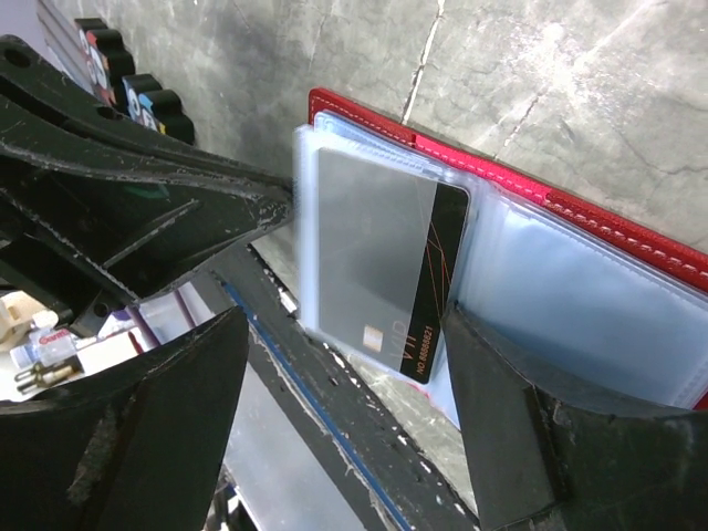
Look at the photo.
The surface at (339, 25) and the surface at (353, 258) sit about 0.080m from each other.
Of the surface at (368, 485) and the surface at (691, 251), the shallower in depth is the surface at (691, 251).
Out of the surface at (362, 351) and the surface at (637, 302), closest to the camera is the surface at (637, 302).
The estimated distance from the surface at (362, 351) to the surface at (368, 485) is 0.118m.
